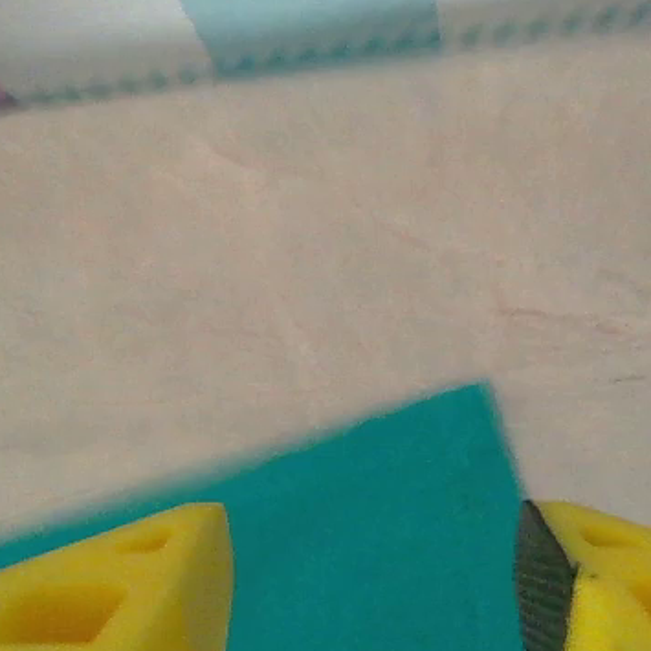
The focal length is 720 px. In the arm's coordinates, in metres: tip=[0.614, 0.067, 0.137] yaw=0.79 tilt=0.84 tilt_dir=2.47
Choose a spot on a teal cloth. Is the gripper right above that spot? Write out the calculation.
Teal cloth: pixel (375, 532)
Going straight down, the gripper lands at: (425, 547)
Offset right in the image ≈ -0.014 m
Offset up in the image ≈ 0.004 m
Image right, in the arm's axes = (cos(yaw), sin(yaw)) = (cos(0.79), sin(0.79)) = (0.704, 0.710)
Image up, in the arm's axes = (-sin(yaw), cos(yaw)) = (-0.710, 0.704)
Move = offset right × image right + offset up × image up = -0.014 × (0.704, 0.710) + 0.004 × (-0.710, 0.704) = (-0.013, -0.007) m
New position = tip + move = (0.614, 0.067) + (-0.013, -0.007) = (0.601, 0.060) m
Length of the move = √((-0.013)² + (-0.007)²) = 0.015 m
Lined up (within 0.02 m)? 0.015 < 0.02, so yes
